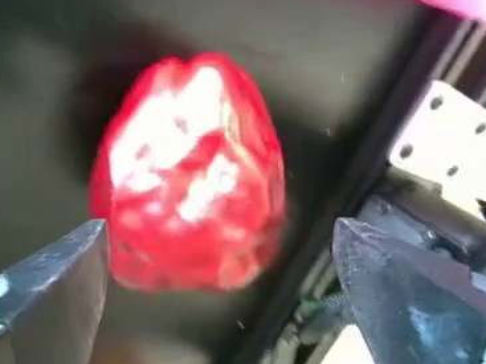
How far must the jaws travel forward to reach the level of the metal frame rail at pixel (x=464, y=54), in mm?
143mm
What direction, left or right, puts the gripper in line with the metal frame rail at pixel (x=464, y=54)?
right
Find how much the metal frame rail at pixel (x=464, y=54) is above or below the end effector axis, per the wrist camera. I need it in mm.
29mm up
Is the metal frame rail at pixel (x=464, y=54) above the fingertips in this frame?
yes
